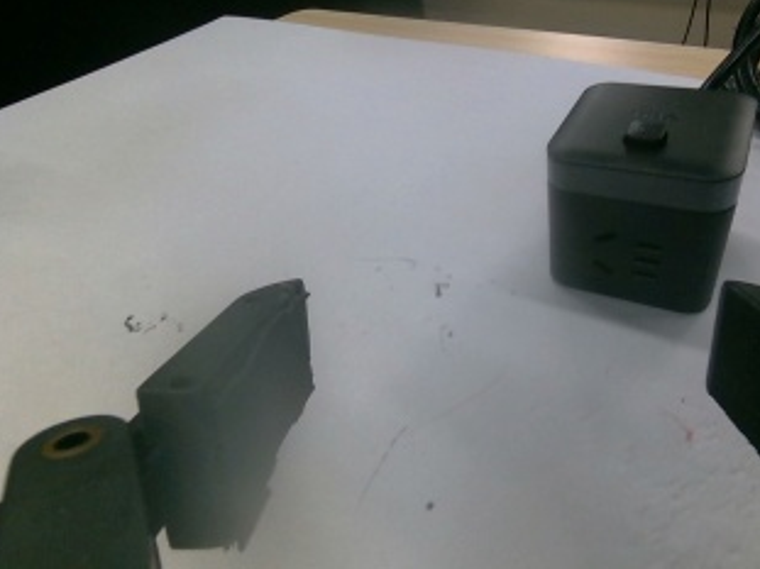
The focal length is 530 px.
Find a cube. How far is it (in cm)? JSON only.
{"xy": [651, 191], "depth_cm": 16.0}
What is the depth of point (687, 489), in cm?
14.1
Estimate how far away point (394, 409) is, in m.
0.17
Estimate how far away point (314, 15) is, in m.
0.59
